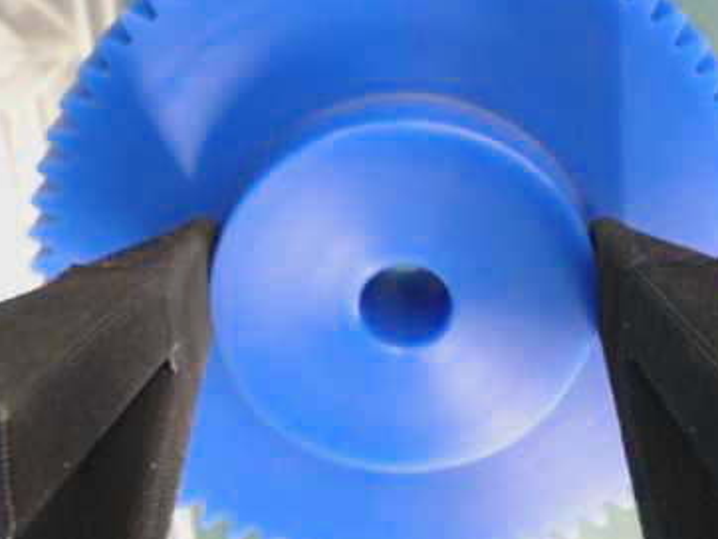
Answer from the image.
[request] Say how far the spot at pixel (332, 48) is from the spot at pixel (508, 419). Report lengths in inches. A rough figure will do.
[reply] 2 inches
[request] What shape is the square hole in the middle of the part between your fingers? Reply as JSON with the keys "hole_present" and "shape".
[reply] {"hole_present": true, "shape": "round, not square"}
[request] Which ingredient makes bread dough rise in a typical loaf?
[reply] Yeast
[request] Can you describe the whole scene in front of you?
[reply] A large blue gear fills most of the view, with teeth around its rim and a raised round hub with a hole in its centre. Two dark gripper fingers come in from the left and right, on either side of the hub. Small patches of a pale background show near the corners.
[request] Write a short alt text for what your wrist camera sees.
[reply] A blue toothed gear with a raised round hub sits between two dark gripper fingers.
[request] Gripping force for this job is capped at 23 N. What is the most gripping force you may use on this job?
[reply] 23 N
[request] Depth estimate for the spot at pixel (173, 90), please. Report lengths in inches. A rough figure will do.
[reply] 6 inches
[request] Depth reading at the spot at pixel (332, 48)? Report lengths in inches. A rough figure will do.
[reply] 6 inches
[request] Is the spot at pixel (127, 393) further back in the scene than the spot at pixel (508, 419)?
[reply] No
